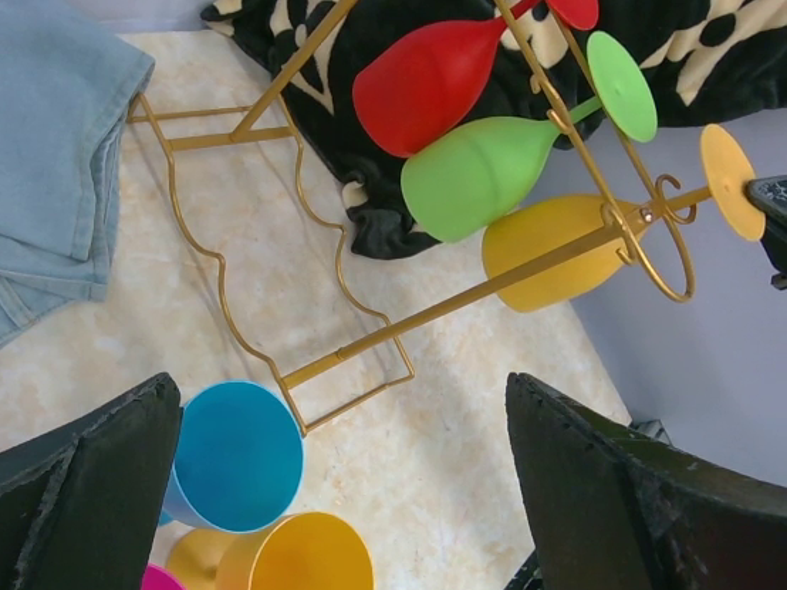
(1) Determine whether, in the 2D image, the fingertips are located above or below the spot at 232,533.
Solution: above
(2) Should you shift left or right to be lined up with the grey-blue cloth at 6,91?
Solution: left
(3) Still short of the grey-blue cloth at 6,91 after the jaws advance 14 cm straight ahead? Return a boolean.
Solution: true
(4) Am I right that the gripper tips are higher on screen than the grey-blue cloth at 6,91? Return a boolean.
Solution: false
